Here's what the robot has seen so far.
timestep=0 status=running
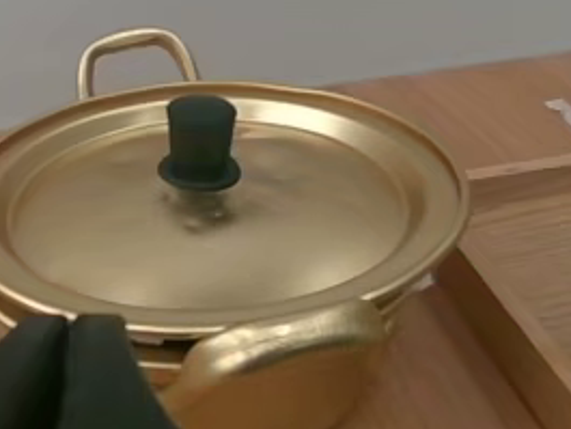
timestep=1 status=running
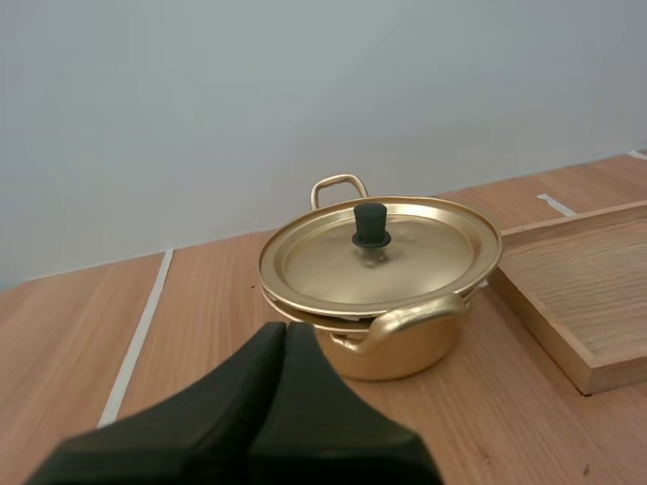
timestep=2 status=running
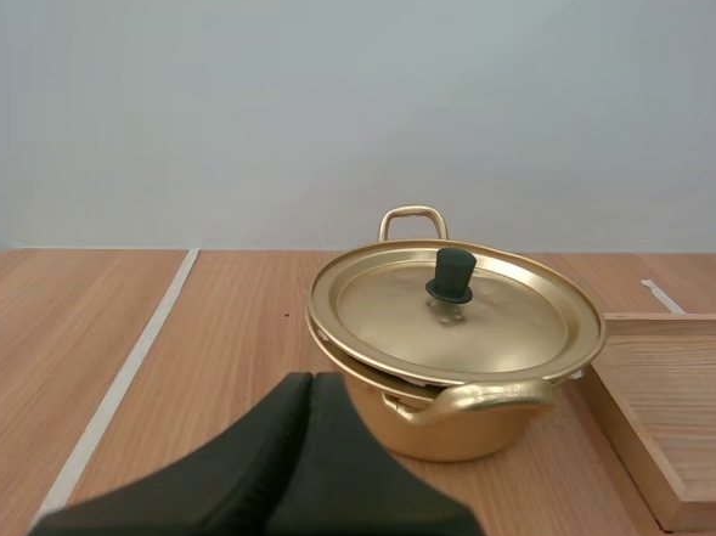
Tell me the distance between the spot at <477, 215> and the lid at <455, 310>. Around 23.2 centimeters, point to point.
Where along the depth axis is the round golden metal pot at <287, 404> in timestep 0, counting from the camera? Roughly 25.3 centimeters from the viewpoint.
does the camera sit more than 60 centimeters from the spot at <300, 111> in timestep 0 No
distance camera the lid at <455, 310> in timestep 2 The depth is 26.8 centimeters.
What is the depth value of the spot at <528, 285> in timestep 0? It's 34.9 centimeters away.
